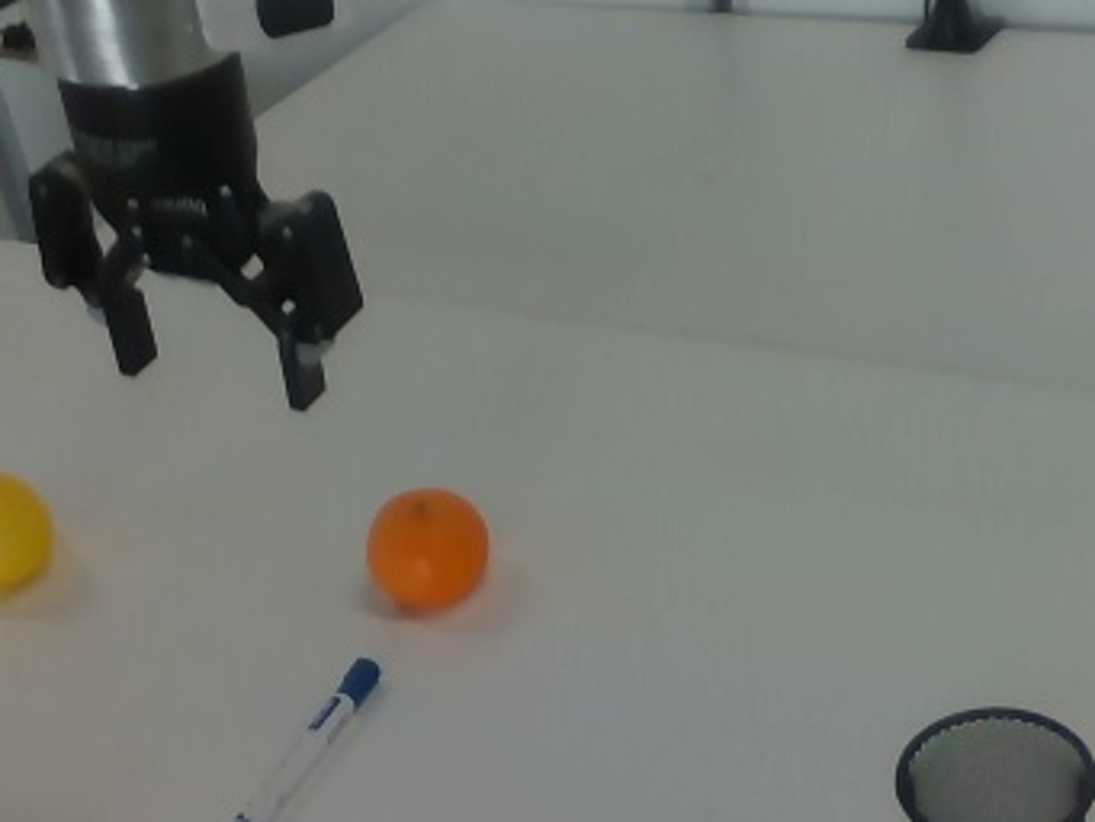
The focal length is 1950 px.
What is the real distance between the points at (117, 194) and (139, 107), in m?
0.044
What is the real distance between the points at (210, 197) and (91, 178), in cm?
4.9
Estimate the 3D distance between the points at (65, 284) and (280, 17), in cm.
18.5
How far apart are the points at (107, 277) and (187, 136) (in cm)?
10.6
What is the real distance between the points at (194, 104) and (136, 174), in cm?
3.9
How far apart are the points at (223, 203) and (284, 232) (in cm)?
3.1
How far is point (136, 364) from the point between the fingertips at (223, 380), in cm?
4.4
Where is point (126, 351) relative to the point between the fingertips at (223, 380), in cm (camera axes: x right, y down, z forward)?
-4.5, -1.3, 0.0
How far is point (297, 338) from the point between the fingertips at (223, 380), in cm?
6.9
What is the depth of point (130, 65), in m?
0.771
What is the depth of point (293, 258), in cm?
83.1
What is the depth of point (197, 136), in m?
0.804
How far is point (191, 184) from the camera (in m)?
0.813
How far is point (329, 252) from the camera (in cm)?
84.3
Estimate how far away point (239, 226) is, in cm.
83.5
